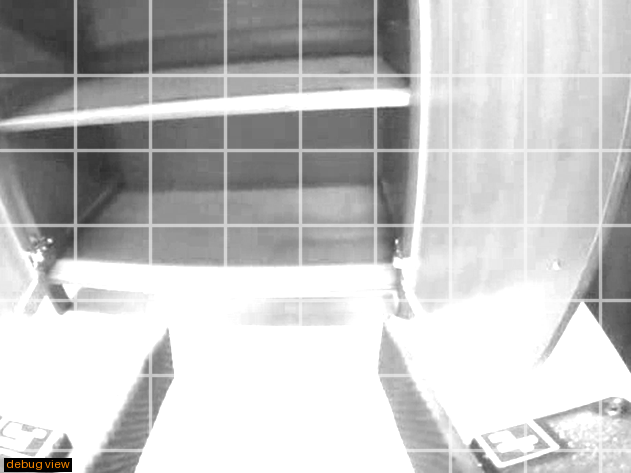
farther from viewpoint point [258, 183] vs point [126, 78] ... point [258, 183]
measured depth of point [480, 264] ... 34.9 centimetres
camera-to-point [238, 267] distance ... 62.8 centimetres
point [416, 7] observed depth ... 35.7 centimetres
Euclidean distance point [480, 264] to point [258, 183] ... 56.6 centimetres
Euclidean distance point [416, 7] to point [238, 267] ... 45.6 centimetres
